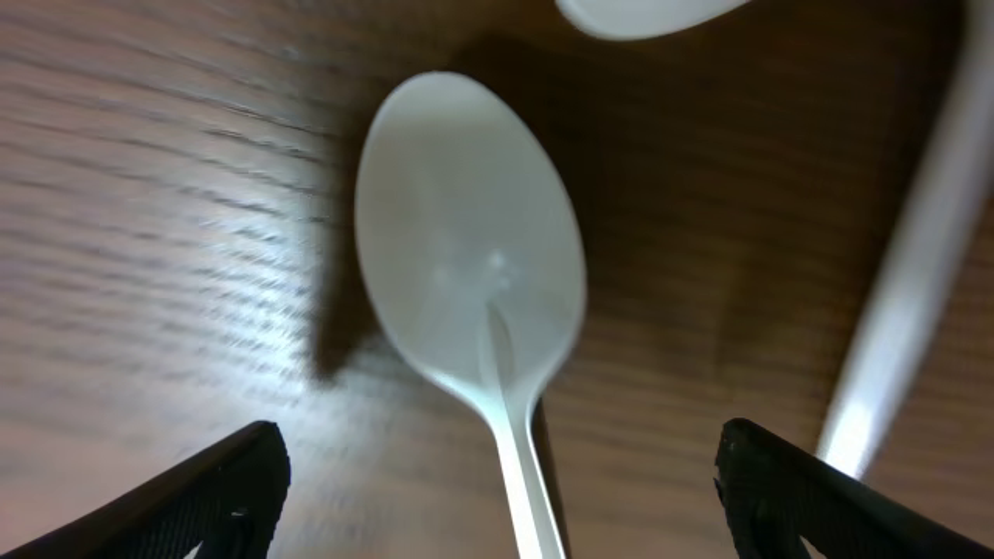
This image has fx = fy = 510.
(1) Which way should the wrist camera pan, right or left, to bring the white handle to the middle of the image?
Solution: right
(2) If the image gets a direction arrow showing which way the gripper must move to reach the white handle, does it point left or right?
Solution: right
